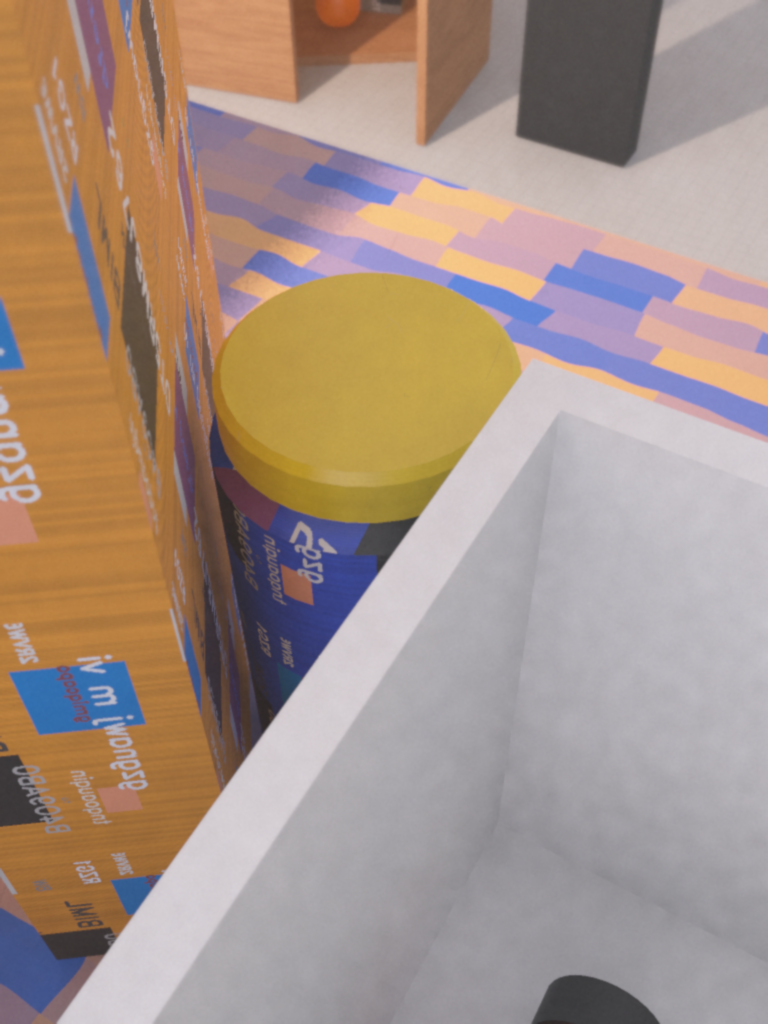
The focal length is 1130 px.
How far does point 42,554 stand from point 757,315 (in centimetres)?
37.5

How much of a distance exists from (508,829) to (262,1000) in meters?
0.16

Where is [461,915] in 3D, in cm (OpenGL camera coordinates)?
(2.1, -11.0, -30.9)

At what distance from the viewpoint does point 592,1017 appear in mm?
254

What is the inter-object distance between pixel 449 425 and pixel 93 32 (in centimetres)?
9.9

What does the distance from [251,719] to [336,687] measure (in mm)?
197

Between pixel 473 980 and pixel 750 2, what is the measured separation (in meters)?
2.05

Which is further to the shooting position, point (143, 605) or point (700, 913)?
point (700, 913)

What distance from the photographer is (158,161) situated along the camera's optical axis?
0.764 ft

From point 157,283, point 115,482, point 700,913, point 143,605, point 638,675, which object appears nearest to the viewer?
point 115,482

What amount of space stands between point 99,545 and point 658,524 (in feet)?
0.32

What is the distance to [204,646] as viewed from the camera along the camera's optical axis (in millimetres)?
236

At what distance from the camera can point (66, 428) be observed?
0.513 feet

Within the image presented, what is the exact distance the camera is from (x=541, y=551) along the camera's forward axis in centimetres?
22.9

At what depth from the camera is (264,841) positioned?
0.15 meters

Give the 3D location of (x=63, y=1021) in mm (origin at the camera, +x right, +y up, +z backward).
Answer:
(-38, -60, -134)

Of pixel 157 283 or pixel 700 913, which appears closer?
pixel 157 283

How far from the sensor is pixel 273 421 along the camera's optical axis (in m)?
0.23

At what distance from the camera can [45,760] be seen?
22.4cm

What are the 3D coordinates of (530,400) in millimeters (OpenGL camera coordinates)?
(26, 20, -200)

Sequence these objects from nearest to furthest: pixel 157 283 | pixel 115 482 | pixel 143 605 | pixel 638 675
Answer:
pixel 115 482 < pixel 143 605 < pixel 157 283 < pixel 638 675

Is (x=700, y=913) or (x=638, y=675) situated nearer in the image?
(x=638, y=675)

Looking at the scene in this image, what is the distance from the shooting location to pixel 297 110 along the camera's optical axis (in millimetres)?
1759
